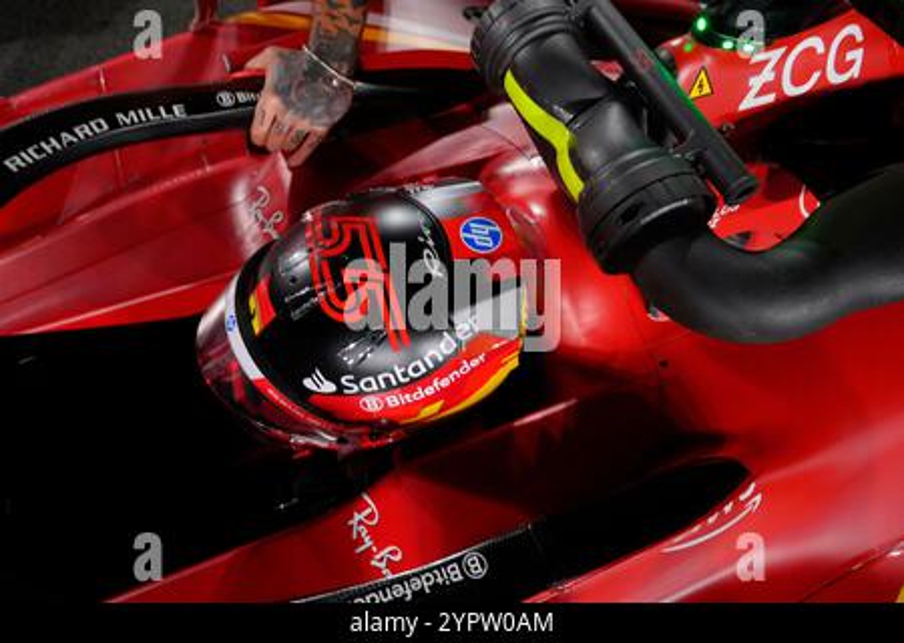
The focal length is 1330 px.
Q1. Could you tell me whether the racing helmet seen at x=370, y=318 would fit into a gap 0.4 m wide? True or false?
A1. True.

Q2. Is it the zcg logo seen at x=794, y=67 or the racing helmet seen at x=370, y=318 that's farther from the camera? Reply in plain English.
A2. The zcg logo is further away.

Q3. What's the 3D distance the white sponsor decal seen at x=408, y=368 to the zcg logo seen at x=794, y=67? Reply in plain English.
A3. Just about 0.581 m.

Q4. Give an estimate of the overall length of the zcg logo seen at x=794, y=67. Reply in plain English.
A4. Roughly 0.149 m at its longest.

